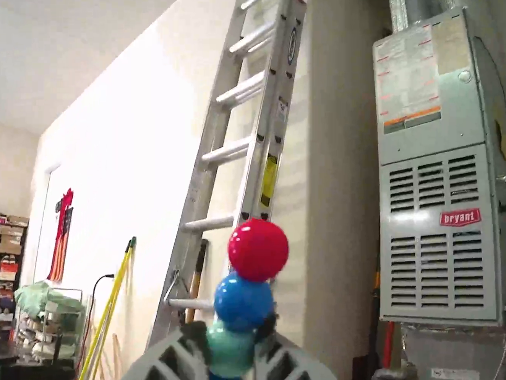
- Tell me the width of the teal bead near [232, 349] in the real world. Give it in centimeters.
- Around 1.2 cm across.
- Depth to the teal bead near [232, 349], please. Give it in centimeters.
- Roughly 10.3 cm.
